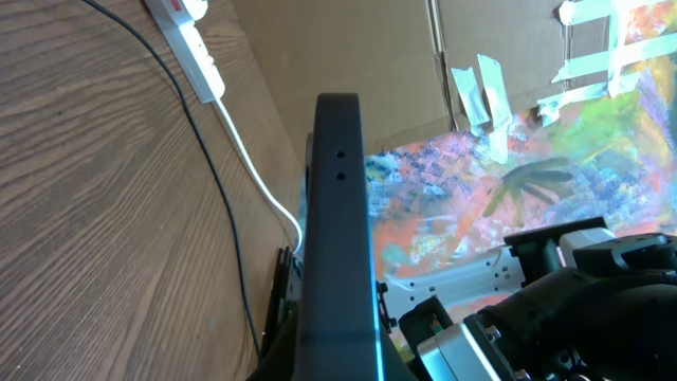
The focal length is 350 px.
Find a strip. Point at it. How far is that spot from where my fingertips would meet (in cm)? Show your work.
Where the fingertips would meet: at (336, 313), depth ≈ 9.5 cm
Strip: at (463, 75), depth ≈ 88.7 cm
Forward = object depth - fingertip depth = 88.7 - 9.5 = 79.2 cm
Right of the fingertips ≈ 32.3 cm
Down from the fingertips ≈ -33.3 cm
Straight-line distance = √(forward² + right² + down²) = √(79.2² + 32.3² + (-33.3)²) = 91.8 cm
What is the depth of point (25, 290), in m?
0.200
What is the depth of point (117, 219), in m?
0.283
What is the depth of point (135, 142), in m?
0.329
